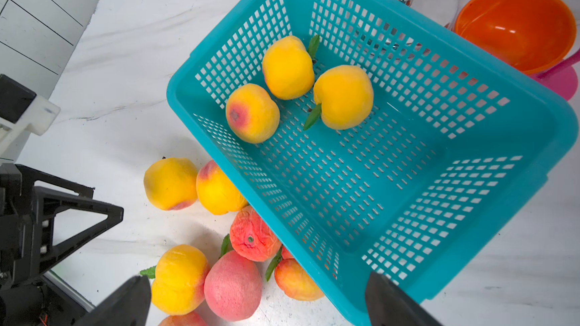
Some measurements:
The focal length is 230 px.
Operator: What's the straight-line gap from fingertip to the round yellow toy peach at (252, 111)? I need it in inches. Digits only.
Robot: 9.4
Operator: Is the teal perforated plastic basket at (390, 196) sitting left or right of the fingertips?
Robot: right
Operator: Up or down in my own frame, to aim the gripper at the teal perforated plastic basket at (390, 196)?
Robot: down
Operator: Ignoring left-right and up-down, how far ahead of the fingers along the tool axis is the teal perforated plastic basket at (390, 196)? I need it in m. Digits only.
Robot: 0.190
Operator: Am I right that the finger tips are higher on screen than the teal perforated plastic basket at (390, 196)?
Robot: no
